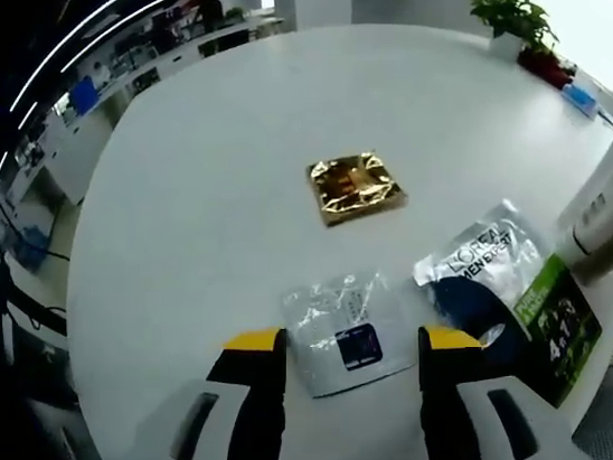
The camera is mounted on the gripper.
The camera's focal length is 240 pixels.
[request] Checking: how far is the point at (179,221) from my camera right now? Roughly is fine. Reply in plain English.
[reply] In this image, the depth of the point at (179,221) is roughly 7 inches.
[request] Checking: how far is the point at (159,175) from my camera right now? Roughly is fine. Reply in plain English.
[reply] In this image, the depth of the point at (159,175) is roughly 9 inches.
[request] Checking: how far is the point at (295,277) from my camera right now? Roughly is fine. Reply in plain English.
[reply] In this image, the depth of the point at (295,277) is roughly 6 inches.
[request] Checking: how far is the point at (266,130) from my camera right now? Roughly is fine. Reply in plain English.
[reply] In this image, the depth of the point at (266,130) is roughly 9 inches.
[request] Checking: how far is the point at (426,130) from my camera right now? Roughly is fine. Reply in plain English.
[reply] In this image, the depth of the point at (426,130) is roughly 8 inches.
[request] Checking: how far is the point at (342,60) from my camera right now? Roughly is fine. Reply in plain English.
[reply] In this image, the depth of the point at (342,60) is roughly 14 inches.
